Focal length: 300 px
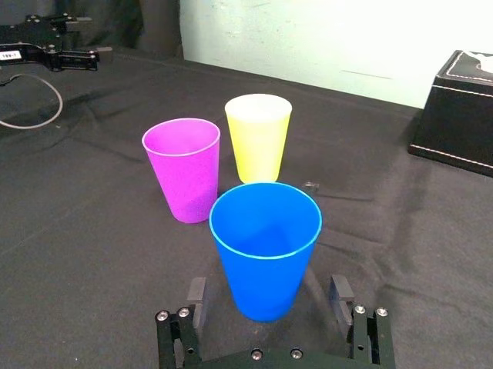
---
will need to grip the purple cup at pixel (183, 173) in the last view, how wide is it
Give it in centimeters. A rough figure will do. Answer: 5 centimetres.
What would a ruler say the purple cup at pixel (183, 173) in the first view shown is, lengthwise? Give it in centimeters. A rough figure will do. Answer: 9 centimetres.
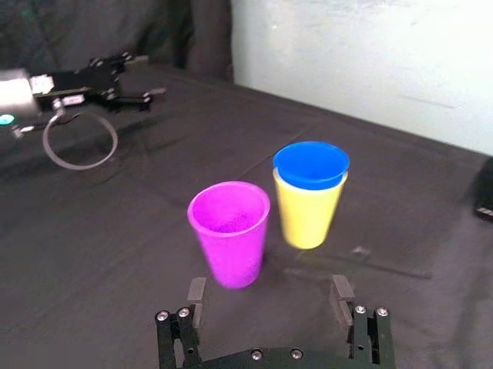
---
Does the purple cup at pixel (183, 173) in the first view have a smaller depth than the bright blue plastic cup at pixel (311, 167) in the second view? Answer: Yes.
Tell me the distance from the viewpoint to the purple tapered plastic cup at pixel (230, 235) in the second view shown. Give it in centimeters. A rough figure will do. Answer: 22 centimetres.
